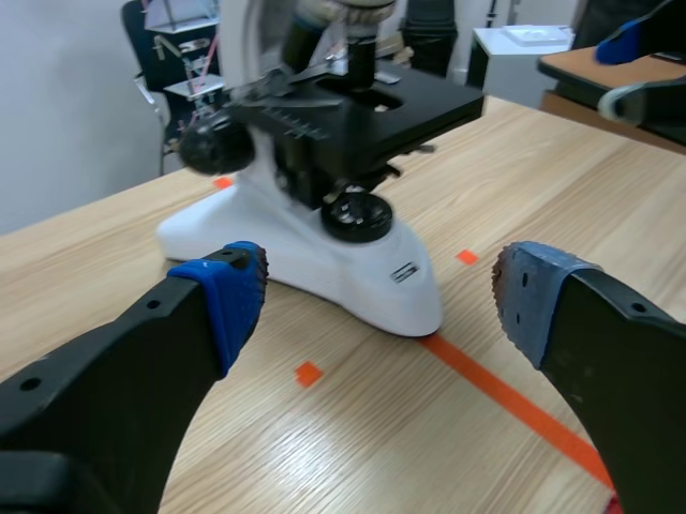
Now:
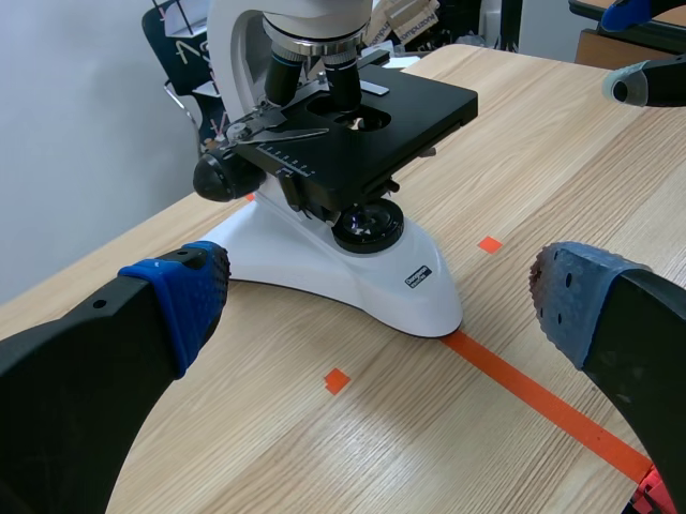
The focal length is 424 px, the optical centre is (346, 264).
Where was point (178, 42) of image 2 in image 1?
[157, 36]
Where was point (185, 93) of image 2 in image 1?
[156, 90]
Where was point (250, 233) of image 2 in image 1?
[226, 217]
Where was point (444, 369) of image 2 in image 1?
[421, 370]
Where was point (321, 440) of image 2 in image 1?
[288, 434]
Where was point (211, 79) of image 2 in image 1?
[187, 79]
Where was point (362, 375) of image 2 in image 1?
[336, 370]
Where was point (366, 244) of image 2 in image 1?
[355, 233]
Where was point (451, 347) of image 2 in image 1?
[429, 349]
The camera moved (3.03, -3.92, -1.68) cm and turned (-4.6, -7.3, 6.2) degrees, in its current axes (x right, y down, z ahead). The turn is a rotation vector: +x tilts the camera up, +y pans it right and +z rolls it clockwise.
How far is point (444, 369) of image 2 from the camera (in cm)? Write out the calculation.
Same point in image 1: (421, 370)
Lens distortion: small
Corrected for the turn = (421, 370) rotated by (4.6, 7.3, -6.2) degrees = (486, 326)
Parallax in y = 326 - 369 = -43 px
Pixels from centre = 326 - 264 = 62 px
Depth = (focal length * move down - pixels from centre * move ahead) / parallax = (424 * (-3.92) - 62 * (-1.68)) / (-43) = (-1662.08 - (-104.16)) / (-43) = -1557.92 / (-43) = 36.2 cm
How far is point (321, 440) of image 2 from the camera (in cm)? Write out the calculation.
Same point in image 1: (288, 434)
Lens distortion: small
Corrected for the turn = (288, 434) rotated by (4.6, 7.3, -6.2) degrees = (359, 397)
Parallax in y = 397 - 440 = -43 px
Pixels from centre = 397 - 264 = 133 px
Depth = (focal length * move down - pixels from centre * move ahead) / parallax = (424 * (-3.92) - 133 * (-1.68)) / (-43) = (-1662.08 - (-223.44)) / (-43) = -1438.64 / (-43) = 33.5 cm
